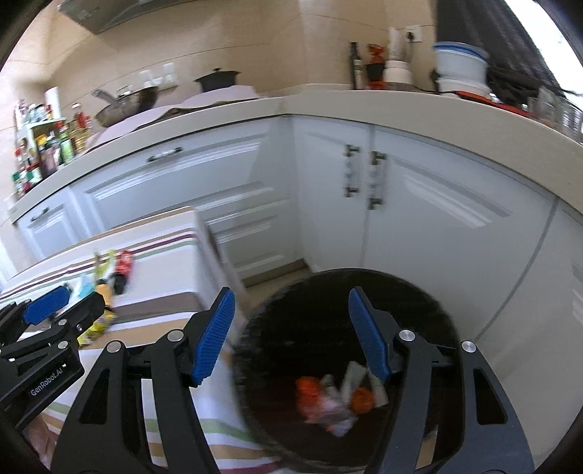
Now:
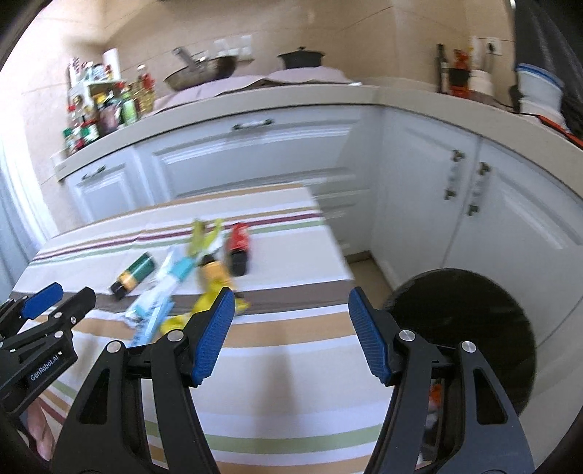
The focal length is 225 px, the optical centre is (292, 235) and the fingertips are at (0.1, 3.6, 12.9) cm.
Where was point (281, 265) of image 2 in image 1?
[148, 283]
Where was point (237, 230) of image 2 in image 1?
[121, 257]
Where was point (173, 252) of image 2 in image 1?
[81, 281]
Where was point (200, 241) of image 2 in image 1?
[98, 271]
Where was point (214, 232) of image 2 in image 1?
[107, 262]
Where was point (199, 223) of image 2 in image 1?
[96, 256]
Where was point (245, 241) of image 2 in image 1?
[124, 265]
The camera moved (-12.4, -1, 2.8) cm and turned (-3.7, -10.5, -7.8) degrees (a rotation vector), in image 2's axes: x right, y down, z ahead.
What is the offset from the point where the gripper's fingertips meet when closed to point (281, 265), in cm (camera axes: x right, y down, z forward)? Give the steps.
In image 1: (148, 283)
Lens distortion: too large to triangulate
Depth ~ 23.3 cm
Right of the camera = (x - centre x) * depth / focal length = (281 - 292) * 23.3 / 225 = -1.1 cm
Down from the camera = (y - centre y) * depth / focal length = (265 - 235) * 23.3 / 225 = 3.1 cm
From the fingertips = (right, down, depth) - fingertips = (-1.1, 3.1, 23.3) - (0.1, 3.6, 12.9) = (-1.2, -0.5, 10.4) cm
Would closing now pinch that exact spot? no
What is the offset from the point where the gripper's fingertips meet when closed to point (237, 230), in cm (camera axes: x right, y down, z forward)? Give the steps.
In image 1: (121, 257)
Lens distortion: too large to triangulate
Depth ~ 25.5 cm
Right of the camera = (x - centre x) * depth / focal length = (237 - 292) * 25.5 / 225 = -6.2 cm
Down from the camera = (y - centre y) * depth / focal length = (230 - 235) * 25.5 / 225 = -0.6 cm
From the fingertips = (right, down, depth) - fingertips = (-6.2, -0.6, 25.5) - (0.1, 3.6, 12.9) = (-6.3, -4.2, 12.6) cm
Would closing now pinch that exact spot? no
